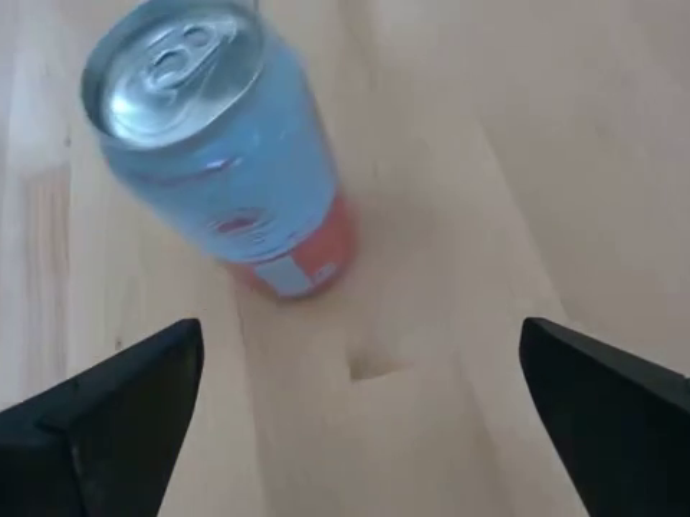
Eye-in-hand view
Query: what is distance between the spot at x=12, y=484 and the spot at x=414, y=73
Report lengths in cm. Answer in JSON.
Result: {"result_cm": 25.6}
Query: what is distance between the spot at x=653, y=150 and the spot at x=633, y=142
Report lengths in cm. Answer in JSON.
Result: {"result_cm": 0.9}
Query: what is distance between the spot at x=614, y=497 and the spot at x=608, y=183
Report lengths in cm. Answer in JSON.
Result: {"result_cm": 17.0}
